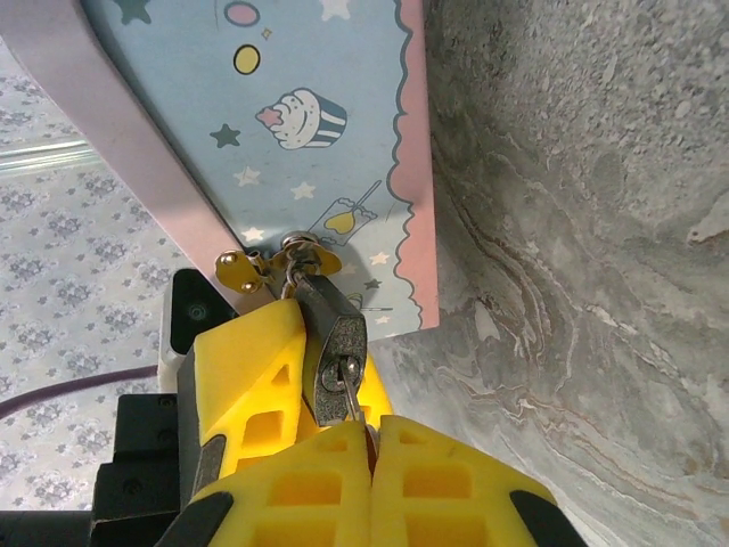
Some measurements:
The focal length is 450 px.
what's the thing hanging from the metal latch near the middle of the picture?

it's a dark padlock.

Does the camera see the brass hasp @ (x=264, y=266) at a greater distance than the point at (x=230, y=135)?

yes

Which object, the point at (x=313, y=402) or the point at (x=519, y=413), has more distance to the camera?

the point at (x=519, y=413)

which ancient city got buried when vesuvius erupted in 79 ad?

pompeii

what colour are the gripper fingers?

bright yellow

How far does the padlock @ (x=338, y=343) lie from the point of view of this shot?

11.3 cm

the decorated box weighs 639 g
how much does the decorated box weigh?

639 g

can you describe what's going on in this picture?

yellow gripper fingers are holding a key at a dark padlock, which hangs from a gold-coloured latch on a pastel box with cartoon drawings. another yellow gripper part is right by the lock. there's a grey marbled surface on the right and a pale flowery pattern on the left.

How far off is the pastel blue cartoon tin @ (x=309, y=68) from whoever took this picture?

10.0 cm

